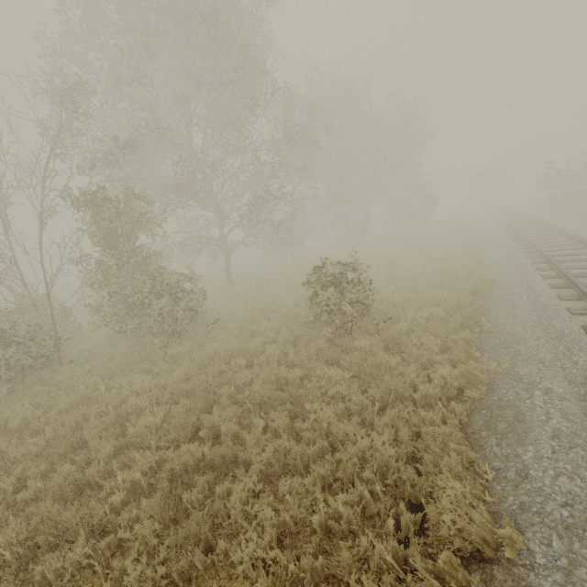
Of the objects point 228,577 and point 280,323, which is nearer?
point 228,577

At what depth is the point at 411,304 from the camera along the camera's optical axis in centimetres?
953

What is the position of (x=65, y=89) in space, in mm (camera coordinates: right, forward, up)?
(-7790, 10031, 6975)

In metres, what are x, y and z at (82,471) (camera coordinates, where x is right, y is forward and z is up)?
(-3.94, 5.47, -3.32)

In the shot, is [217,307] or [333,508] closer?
[333,508]

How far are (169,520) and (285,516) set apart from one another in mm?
1671

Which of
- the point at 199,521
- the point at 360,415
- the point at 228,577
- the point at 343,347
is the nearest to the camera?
the point at 228,577

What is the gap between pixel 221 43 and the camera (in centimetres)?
1120

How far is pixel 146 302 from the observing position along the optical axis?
33.3ft

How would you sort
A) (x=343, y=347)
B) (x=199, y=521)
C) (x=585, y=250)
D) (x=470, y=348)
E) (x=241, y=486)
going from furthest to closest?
(x=585, y=250), (x=343, y=347), (x=470, y=348), (x=241, y=486), (x=199, y=521)

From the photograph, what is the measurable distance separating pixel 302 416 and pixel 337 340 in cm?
308

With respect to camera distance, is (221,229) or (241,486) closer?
(241,486)

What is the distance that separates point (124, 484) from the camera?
457 centimetres

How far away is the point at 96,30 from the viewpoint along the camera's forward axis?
1395 centimetres

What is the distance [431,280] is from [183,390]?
951 cm

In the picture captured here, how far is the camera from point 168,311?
10.0 meters

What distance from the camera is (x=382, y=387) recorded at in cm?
559

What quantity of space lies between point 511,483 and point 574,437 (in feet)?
3.79

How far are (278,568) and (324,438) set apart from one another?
1.90 meters

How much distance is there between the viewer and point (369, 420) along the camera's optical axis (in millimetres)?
5379

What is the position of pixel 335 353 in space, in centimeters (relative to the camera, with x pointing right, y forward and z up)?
(109, 768, -157)

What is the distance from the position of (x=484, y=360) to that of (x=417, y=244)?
17281 millimetres
